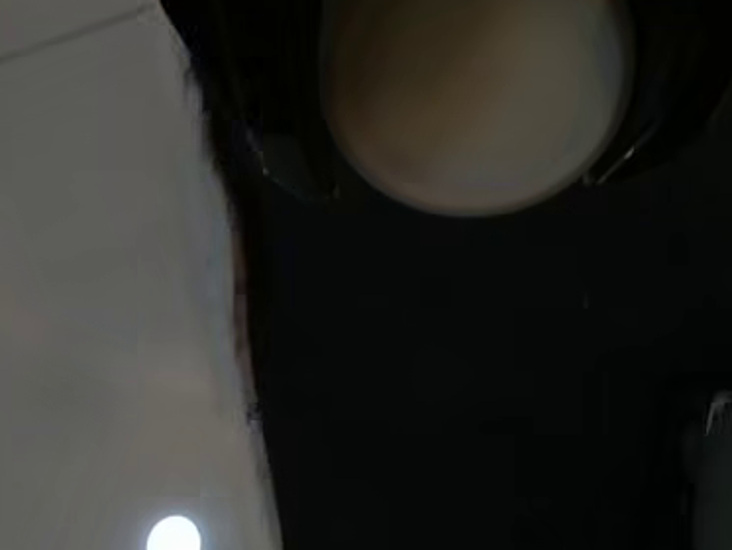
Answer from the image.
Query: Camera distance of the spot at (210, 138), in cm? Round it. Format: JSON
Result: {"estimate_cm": 57}
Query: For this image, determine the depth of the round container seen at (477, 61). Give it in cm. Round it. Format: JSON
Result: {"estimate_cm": 8}
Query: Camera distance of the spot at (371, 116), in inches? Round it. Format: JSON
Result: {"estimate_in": 3}
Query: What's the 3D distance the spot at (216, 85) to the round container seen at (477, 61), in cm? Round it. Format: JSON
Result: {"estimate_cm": 3}
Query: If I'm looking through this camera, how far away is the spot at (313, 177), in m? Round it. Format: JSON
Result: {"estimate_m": 0.10}
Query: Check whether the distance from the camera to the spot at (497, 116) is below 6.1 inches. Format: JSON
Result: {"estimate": true}
